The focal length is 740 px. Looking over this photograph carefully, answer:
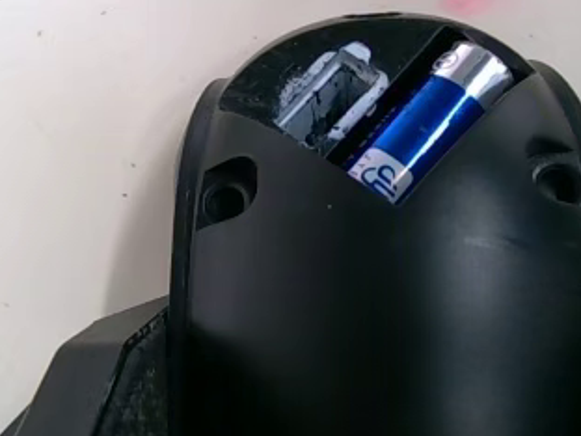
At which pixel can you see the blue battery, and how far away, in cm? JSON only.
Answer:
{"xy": [427, 120], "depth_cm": 9.4}

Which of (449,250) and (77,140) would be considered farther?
(77,140)

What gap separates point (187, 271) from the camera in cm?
9.2

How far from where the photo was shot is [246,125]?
97 mm

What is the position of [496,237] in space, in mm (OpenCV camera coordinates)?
(25, 2, 87)

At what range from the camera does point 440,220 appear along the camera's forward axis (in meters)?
0.087

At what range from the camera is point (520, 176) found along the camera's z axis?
9.1cm

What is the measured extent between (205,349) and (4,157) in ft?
0.206

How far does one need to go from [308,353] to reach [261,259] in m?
0.013

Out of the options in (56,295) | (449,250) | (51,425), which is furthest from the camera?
(56,295)

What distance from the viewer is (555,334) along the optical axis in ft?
0.273

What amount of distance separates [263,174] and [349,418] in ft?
0.105

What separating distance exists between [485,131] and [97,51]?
75 millimetres

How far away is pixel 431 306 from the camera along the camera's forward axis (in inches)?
3.29

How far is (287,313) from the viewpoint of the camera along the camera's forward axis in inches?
3.36

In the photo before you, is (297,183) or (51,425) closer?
(51,425)

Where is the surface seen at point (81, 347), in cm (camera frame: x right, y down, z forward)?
(-2.2, 1.4, 7.8)

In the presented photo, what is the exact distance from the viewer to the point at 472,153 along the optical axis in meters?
0.092
